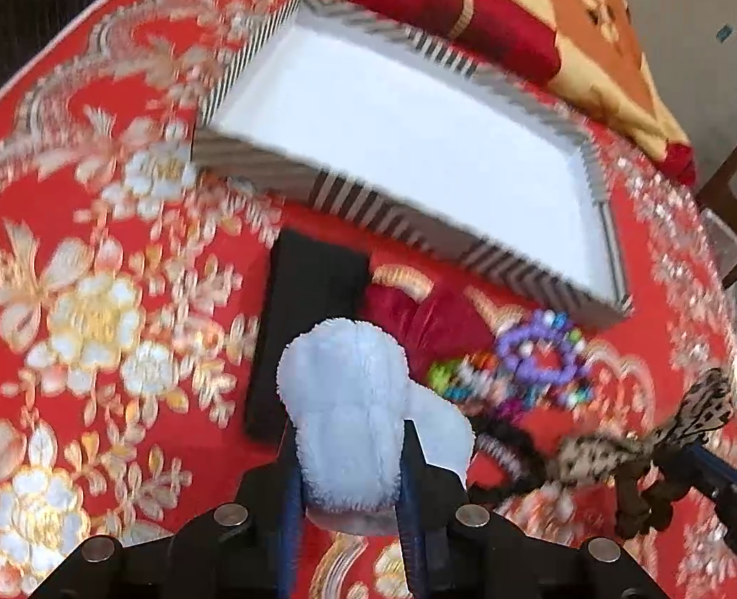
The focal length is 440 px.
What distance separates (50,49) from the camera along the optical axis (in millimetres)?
249

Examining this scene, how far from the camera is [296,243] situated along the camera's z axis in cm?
21.2

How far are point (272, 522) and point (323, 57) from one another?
373 mm

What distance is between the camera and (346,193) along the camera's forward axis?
244 mm

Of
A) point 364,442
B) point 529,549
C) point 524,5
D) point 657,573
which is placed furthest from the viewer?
point 524,5

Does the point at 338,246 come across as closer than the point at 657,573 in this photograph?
Yes

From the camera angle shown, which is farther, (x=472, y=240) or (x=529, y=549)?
(x=472, y=240)

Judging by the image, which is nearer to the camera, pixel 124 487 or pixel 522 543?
pixel 522 543

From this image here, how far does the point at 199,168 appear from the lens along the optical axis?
247mm

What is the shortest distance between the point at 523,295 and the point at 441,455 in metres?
0.207

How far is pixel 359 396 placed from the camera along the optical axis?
10.3cm

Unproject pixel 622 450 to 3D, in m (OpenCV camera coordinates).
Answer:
(0.161, 0.091, 0.230)

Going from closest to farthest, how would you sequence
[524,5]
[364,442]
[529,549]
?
[529,549]
[364,442]
[524,5]

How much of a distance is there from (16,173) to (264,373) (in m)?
0.206

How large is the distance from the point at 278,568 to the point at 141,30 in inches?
15.87

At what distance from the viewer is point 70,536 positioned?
0.140 m

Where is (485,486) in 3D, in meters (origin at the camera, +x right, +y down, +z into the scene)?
(0.066, 0.102, 0.220)

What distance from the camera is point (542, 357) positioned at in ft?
0.936

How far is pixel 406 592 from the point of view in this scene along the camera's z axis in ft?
0.607

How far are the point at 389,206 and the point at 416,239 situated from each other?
0.032 meters

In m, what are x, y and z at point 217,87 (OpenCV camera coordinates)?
(-0.089, -0.129, 0.231)

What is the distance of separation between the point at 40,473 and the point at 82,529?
0.107ft

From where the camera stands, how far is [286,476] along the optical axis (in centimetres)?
8.8
